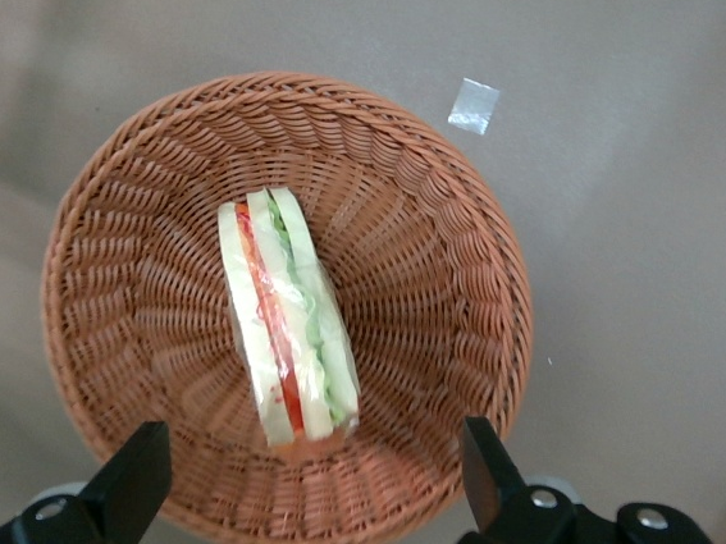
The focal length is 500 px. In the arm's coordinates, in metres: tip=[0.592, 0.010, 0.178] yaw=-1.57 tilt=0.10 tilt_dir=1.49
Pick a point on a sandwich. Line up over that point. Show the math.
Sandwich: at (290, 327)
Spot straight below the gripper: (340, 321)
Offset right in the picture ≈ -0.024 m
Offset up in the picture ≈ 0.000 m
Picture right, in the arm's axes = (cos(yaw), sin(yaw)) = (cos(-1.57), sin(-1.57)) = (0.001, -1.000)
Picture up, in the arm's axes = (-sin(yaw), cos(yaw)) = (1.000, 0.001)
Move = offset right × picture right + offset up × picture up = -0.024 × (0.001, -1.000) + 0.000 × (1.000, 0.001) = (0.000, 0.024) m
Goal = tip + move = (0.592, 0.010) + (0.000, 0.024) = (0.592, 0.034) m
Distance to move = √(0.000² + 0.024²) = 0.024 m
Lined up before the move (within 0.02 m)? 0.024 ≥ 0.02, so no
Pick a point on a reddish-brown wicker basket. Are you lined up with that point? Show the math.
Reddish-brown wicker basket: at (418, 248)
Spot straight below the gripper: (340, 321)
Offset right in the picture ≈ 0.042 m
Offset up in the picture ≈ 0.023 m
Picture right, in the arm's axes = (cos(yaw), sin(yaw)) = (cos(-1.57), sin(-1.57)) = (0.001, -1.000)
Picture up, in the arm's axes = (-sin(yaw), cos(yaw)) = (1.000, 0.001)
Move = offset right × picture right + offset up × picture up = 0.042 × (0.001, -1.000) + 0.023 × (1.000, 0.001) = (0.023, -0.042) m
Goal = tip + move = (0.592, 0.010) + (0.023, -0.042) = (0.615, -0.032) m
Distance to move = √(0.023² + (-0.042)²) = 0.048 m
Lined up (within 0.02 m)? 0.048 ≥ 0.02, so no
